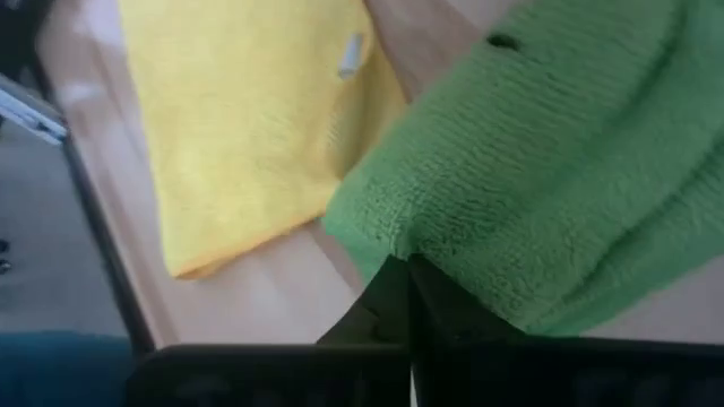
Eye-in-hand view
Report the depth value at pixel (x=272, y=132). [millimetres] Depth: 166 mm.
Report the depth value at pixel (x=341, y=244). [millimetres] Depth: 152 mm.
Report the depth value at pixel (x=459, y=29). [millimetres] Depth: 131 mm.
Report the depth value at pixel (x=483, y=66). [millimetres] Depth: 108 mm.
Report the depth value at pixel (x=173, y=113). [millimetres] Depth: 202 mm.
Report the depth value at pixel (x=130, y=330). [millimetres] Depth: 223 mm.
